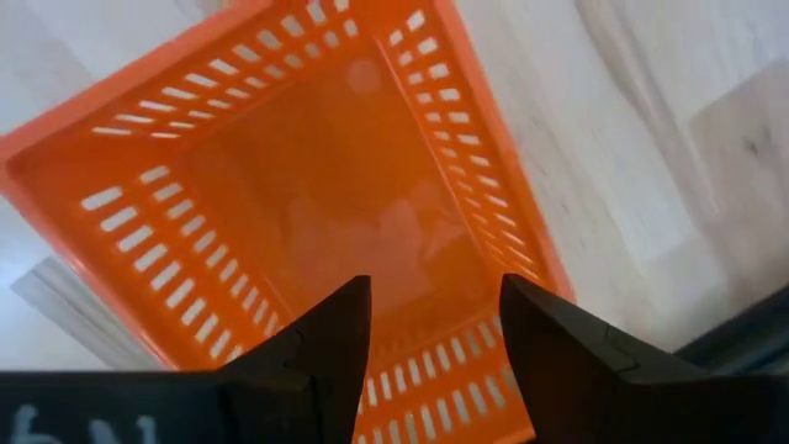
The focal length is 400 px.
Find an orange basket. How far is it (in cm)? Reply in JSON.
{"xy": [286, 159], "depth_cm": 15.9}
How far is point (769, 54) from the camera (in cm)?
17.0
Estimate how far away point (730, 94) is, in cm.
17.4
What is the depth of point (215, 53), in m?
0.100
